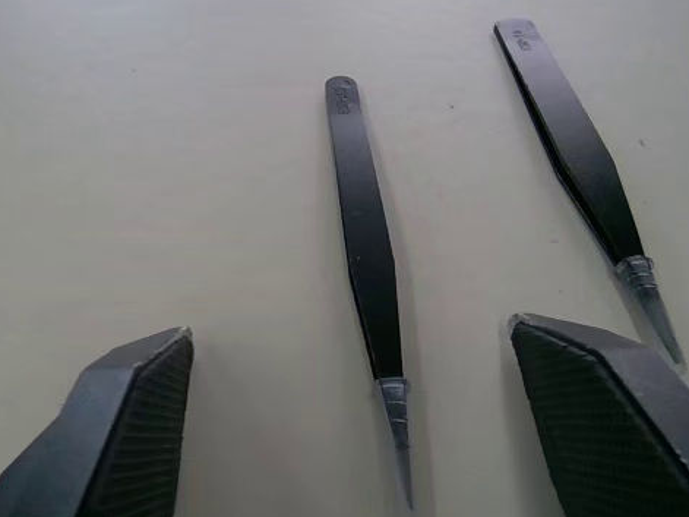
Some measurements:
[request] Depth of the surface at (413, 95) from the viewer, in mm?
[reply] The surface at (413, 95) sits about 150mm away.
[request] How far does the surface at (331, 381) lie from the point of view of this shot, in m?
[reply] The surface at (331, 381) sits about 0.10m away.
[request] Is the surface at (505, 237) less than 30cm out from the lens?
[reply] Yes.
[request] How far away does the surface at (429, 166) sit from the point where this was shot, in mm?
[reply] The camera is 136mm from the surface at (429, 166).
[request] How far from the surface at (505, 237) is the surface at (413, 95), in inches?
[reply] About 2in.
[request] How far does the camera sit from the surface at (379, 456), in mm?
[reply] The depth is 94mm.
